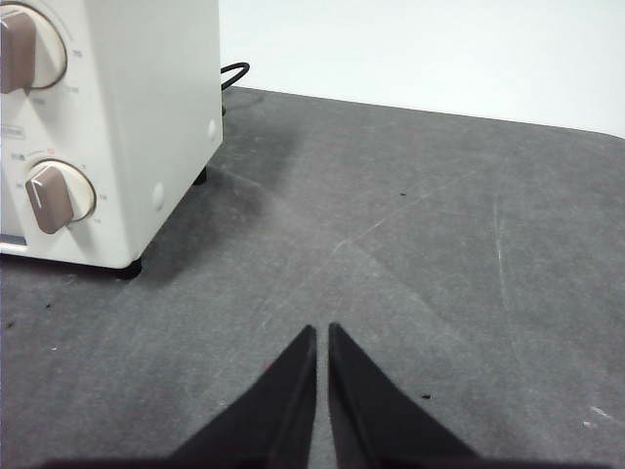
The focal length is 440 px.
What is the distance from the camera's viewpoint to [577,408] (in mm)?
248

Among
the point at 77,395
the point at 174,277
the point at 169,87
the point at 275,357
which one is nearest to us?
the point at 77,395

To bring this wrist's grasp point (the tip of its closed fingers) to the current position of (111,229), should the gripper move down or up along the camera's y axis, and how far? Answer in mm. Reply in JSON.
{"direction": "up", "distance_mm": 32}

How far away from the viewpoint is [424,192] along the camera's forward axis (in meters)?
0.45

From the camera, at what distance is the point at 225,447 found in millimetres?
69

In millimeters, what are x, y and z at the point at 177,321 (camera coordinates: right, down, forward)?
(-88, 55, 272)

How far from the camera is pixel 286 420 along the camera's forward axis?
76 millimetres

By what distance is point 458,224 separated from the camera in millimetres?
403

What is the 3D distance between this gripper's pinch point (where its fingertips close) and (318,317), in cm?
16.7

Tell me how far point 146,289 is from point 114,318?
0.03 metres

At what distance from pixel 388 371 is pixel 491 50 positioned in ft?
1.67

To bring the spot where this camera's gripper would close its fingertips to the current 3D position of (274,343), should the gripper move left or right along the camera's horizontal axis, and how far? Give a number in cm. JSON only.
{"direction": "left", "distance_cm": 2.8}

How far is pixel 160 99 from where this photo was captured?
0.891 ft

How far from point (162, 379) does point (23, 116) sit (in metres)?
0.15

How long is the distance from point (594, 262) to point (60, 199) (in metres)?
0.40

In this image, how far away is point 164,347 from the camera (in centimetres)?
25.5

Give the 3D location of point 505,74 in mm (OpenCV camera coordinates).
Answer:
(254, -218, 608)

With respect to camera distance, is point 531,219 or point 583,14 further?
point 583,14

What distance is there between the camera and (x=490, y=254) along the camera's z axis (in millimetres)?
368

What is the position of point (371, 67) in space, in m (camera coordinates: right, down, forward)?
(0.073, -0.237, 0.632)

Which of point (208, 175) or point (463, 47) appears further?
point (463, 47)

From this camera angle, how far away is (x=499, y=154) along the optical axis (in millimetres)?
552

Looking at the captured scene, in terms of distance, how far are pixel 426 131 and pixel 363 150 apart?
0.13 meters

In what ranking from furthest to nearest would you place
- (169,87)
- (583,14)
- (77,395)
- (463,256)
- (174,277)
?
(583,14) → (463,256) → (174,277) → (169,87) → (77,395)

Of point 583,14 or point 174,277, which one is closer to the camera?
point 174,277

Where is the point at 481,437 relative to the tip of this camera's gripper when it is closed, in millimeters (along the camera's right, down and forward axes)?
(82, 75, 104)

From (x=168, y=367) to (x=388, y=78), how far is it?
52.4 centimetres
